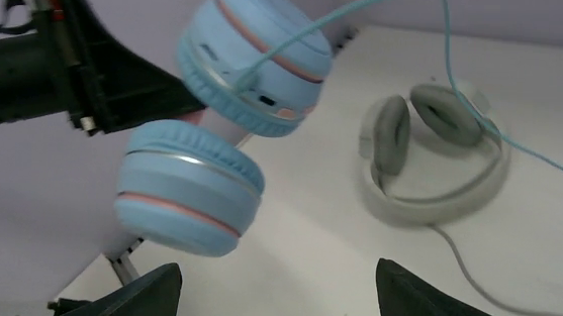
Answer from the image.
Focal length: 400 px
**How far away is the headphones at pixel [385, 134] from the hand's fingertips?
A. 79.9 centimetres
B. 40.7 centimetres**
B.

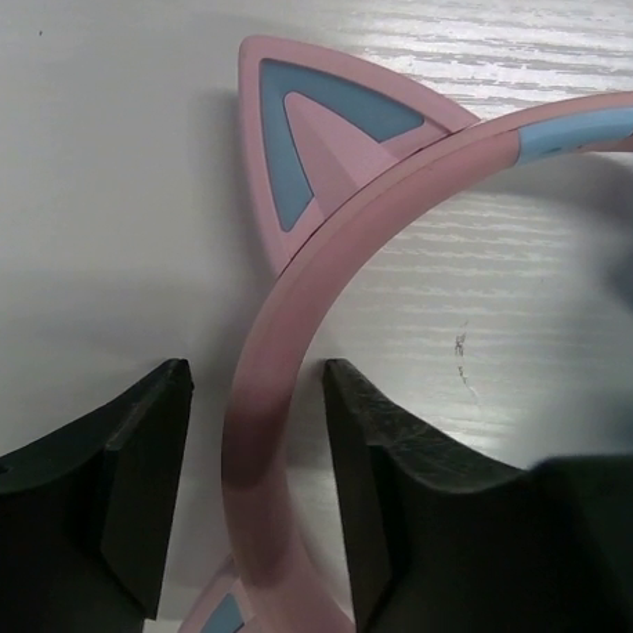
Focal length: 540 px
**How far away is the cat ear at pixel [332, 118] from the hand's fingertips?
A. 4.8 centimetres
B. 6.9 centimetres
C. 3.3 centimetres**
B.

